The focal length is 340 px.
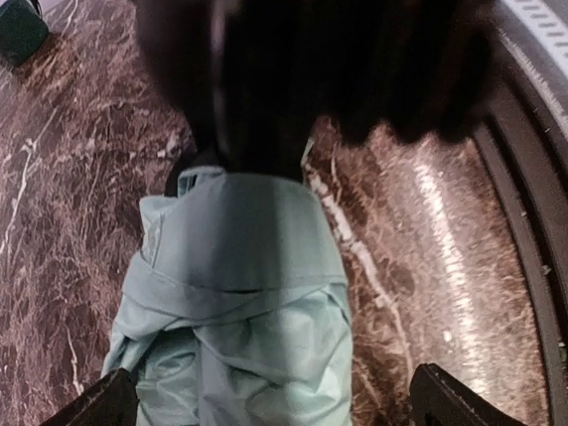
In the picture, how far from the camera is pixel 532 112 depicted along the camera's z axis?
0.498ft

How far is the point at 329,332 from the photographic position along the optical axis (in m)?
0.091

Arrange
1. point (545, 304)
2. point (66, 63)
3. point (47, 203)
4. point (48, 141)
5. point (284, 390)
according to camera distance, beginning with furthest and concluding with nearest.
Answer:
point (66, 63)
point (48, 141)
point (47, 203)
point (545, 304)
point (284, 390)

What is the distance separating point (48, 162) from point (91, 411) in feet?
0.808

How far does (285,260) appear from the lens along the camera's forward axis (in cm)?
8.8

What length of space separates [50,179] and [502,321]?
0.306 m

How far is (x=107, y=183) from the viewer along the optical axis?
0.204m

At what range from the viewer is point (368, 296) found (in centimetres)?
13.9

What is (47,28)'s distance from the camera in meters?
0.372

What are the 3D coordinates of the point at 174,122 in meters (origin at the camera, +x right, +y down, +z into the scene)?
(-0.072, -0.059, 0.210)

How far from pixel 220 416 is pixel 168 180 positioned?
146 millimetres

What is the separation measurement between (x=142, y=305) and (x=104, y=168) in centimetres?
16.2

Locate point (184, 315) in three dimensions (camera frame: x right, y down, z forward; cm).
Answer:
(-2.5, 2.6, 8.0)

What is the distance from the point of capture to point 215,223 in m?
0.086

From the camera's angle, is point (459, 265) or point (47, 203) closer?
point (459, 265)

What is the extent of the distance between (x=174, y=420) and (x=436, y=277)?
115mm

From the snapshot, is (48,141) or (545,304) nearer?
(545,304)

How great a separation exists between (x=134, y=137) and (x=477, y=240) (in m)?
0.215

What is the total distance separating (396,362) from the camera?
4.92 inches

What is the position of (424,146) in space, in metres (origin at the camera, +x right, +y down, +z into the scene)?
(0.071, -0.033, 0.161)

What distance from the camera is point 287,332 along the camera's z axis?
84mm

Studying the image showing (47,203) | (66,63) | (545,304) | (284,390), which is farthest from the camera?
(66,63)
